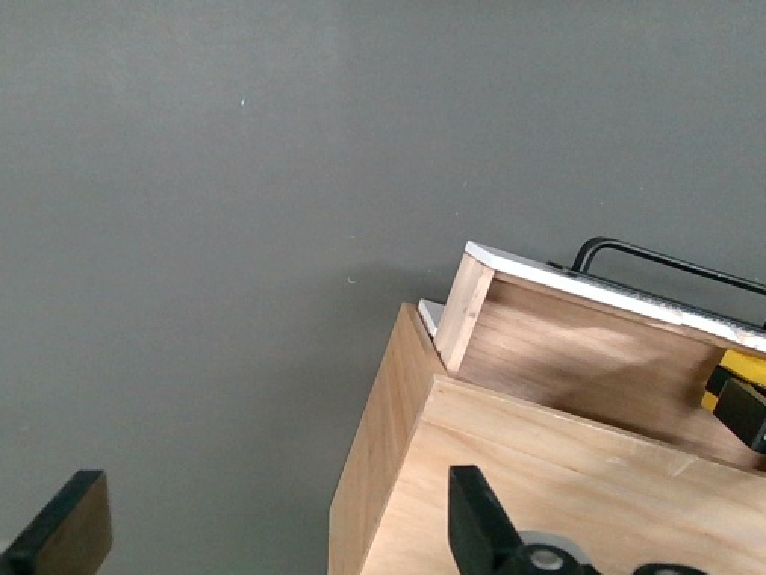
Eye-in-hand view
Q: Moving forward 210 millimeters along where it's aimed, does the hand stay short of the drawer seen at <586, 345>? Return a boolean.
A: True
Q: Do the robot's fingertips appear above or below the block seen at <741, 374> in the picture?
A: Below
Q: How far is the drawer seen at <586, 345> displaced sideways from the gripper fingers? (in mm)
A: 222 millimeters right
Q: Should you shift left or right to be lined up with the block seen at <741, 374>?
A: Right
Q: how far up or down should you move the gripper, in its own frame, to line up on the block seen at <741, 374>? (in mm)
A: 23 millimeters down
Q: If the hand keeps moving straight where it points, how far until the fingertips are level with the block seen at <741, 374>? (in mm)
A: About 249 millimeters
